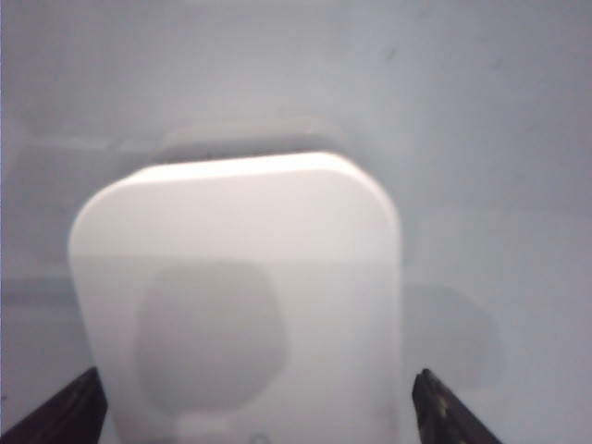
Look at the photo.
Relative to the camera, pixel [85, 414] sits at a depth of 8.5 cm.
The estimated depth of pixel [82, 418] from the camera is 8.4 cm.
